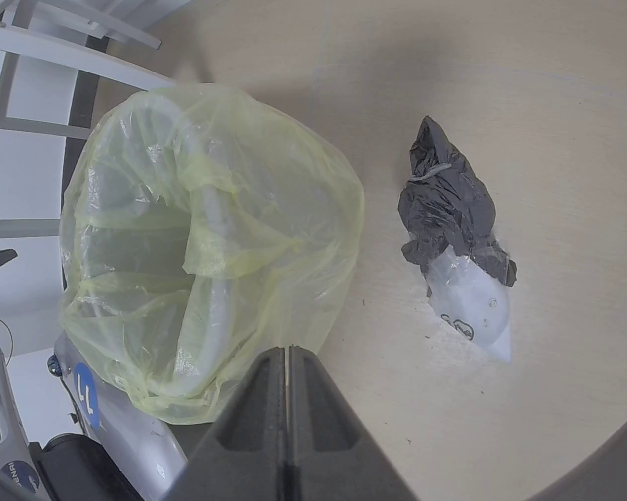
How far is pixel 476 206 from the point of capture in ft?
0.647

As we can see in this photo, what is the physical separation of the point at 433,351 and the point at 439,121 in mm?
278

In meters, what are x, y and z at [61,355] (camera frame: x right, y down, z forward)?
(-0.412, 0.195, 0.298)

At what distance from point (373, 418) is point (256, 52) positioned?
24.35 inches

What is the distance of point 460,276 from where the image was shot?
223mm

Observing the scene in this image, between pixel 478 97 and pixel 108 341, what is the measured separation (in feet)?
1.438

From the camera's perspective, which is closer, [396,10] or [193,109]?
[193,109]

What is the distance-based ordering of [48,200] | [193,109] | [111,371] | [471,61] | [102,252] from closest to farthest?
[193,109]
[111,371]
[102,252]
[471,61]
[48,200]

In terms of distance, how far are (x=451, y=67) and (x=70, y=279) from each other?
1.585 ft

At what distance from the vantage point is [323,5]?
29.4cm

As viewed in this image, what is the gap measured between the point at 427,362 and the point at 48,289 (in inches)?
50.47

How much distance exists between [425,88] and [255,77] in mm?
272

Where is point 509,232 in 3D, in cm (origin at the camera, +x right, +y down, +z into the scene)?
(22.0, -1.5, 25.2)

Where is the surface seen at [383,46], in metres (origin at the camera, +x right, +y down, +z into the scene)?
(0.101, -0.263, 0.274)

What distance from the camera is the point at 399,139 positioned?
0.291 metres

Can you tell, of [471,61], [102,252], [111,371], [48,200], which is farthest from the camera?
[48,200]

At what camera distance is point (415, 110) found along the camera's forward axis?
0.907ft

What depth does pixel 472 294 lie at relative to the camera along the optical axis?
0.217 m

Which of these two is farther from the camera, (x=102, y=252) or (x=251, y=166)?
(x=102, y=252)

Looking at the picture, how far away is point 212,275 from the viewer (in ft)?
0.346

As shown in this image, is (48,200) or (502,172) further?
(48,200)

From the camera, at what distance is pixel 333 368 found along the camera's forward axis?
37.2 centimetres

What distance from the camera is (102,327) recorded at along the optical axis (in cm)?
16.6
